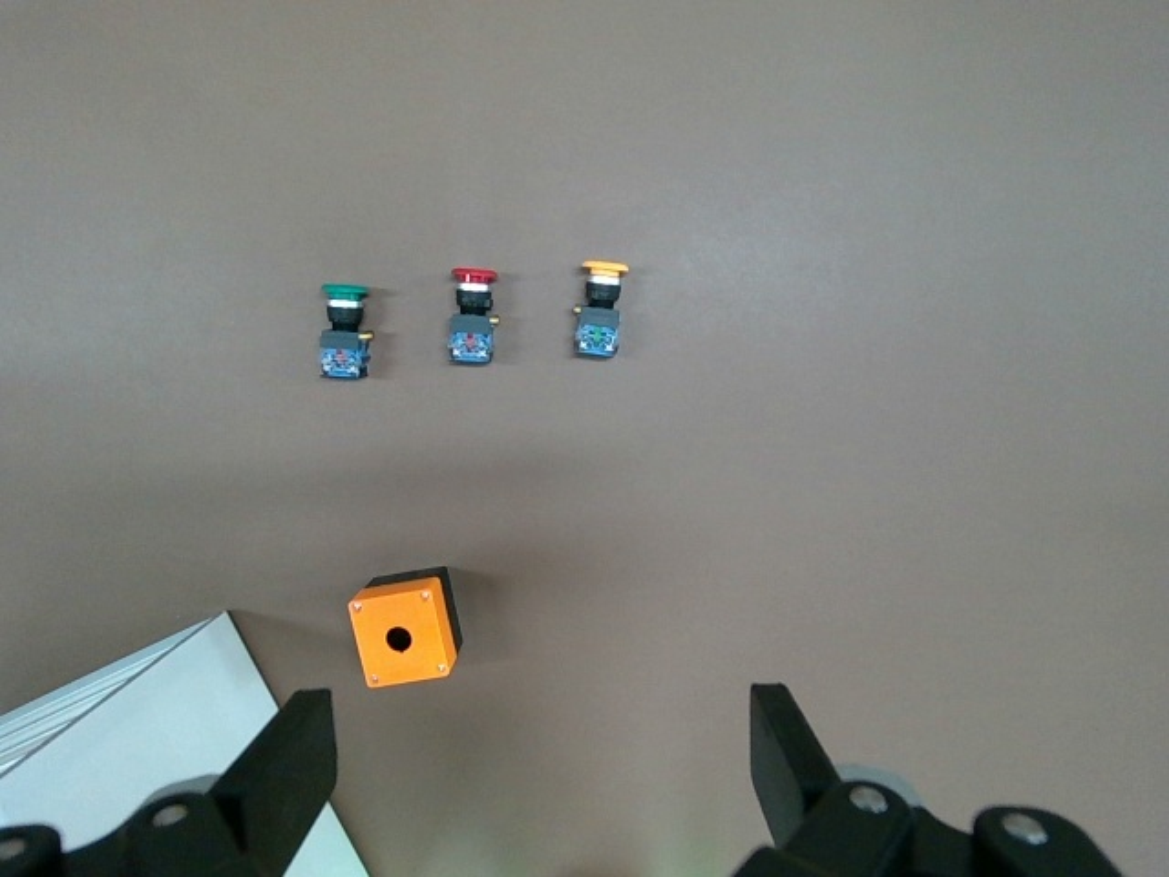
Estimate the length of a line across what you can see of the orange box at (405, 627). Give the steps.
Real size ~ 8.7 cm
Endpoints: (355, 637), (457, 618)
Apparent size = sqrt((457 - 355)**2 + (637 - 618)**2) = 104 px
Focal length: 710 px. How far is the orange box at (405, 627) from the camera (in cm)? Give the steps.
Distance from the camera = focal length * real size / apparent size = 710 * 8.7 / 104 = 59.4 cm
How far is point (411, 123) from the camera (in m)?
0.590
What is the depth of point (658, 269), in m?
0.604
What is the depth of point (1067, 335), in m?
0.606
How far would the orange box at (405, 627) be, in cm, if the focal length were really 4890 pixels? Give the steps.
Distance from the camera = focal length * real size / apparent size = 4890 * 8.7 / 104 = 409.1 cm
